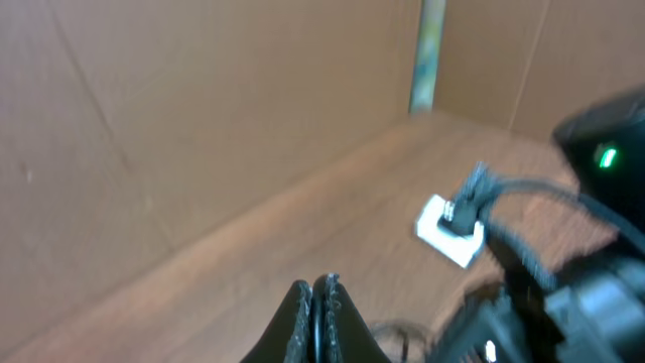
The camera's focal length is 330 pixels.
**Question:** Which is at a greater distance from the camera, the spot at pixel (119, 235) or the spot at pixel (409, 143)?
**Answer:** The spot at pixel (409, 143)

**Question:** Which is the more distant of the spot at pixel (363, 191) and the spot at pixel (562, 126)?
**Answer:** The spot at pixel (363, 191)

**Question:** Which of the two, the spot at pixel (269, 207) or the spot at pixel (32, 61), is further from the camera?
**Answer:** The spot at pixel (269, 207)

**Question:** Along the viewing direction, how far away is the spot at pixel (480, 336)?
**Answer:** 17.0 cm

